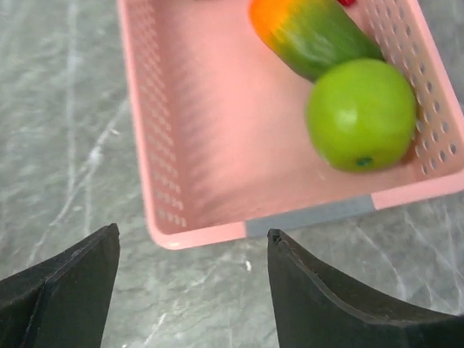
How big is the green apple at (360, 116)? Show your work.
Physical span ~ 7.9 cm
Edge pixels: (360, 59), (360, 171)
Span in the image = 171 - 59 = 112 px
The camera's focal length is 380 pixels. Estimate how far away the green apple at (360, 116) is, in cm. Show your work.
Distance = focal length * physical span / span in the image = 380 * 7.9 / 112 = 26.8 cm
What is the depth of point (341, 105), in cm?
25.8
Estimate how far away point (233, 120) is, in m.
0.35
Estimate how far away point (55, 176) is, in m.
0.38
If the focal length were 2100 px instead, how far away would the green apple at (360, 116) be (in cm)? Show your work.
Distance = focal length * physical span / span in the image = 2100 * 7.9 / 112 = 148.1 cm
